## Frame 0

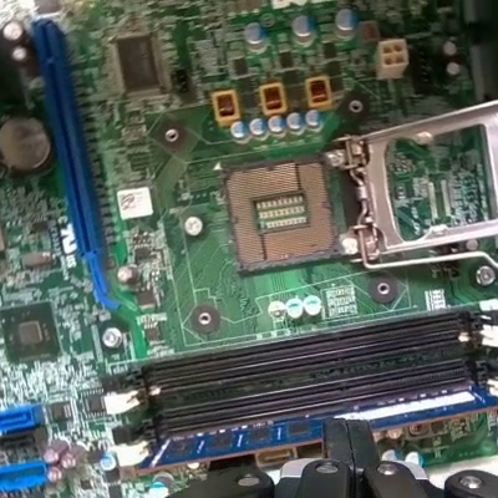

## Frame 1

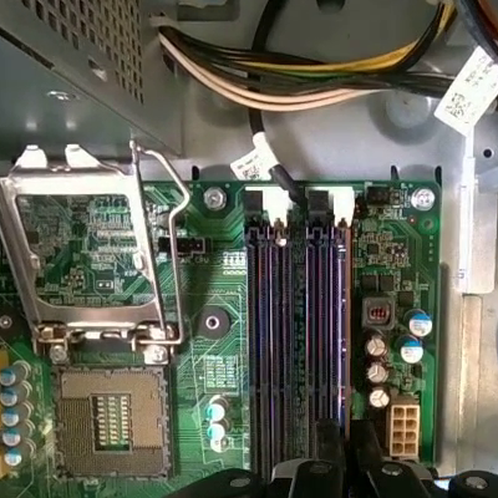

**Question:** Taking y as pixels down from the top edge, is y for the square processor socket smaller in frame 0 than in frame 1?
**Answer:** yes

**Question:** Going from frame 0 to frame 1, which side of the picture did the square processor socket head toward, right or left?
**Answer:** left

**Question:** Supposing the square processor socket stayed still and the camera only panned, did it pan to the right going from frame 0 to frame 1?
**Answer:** yes

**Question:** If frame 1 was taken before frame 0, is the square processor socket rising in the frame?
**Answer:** yes

